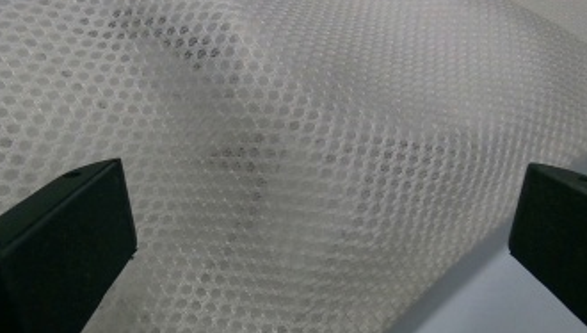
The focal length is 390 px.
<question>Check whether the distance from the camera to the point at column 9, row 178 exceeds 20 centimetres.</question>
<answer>no</answer>
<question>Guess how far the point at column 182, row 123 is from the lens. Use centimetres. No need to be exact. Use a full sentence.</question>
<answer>The distance between the lens and the point at column 182, row 123 is 14 centimetres.</answer>
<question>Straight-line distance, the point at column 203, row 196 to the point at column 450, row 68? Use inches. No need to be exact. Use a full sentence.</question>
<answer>The point at column 450, row 68 lies at a distance from the point at column 203, row 196 of about 4 inches.</answer>
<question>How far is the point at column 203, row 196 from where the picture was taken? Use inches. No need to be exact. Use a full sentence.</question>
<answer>The point at column 203, row 196 lies at roughly 5 inches from the camera.</answer>
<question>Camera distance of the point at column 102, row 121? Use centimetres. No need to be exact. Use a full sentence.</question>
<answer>From the lens, the point at column 102, row 121 is about 14 centimetres away.</answer>
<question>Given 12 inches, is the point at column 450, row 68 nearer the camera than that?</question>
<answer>yes</answer>
